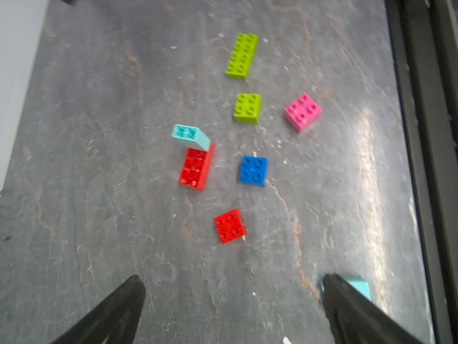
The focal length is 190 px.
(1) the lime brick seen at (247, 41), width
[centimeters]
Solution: 3.2 centimetres.
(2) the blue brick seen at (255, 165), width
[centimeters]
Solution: 3.2 centimetres.
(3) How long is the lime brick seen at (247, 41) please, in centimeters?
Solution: 6.7 centimetres.
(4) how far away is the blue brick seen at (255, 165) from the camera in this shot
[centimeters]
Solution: 24.1 centimetres.
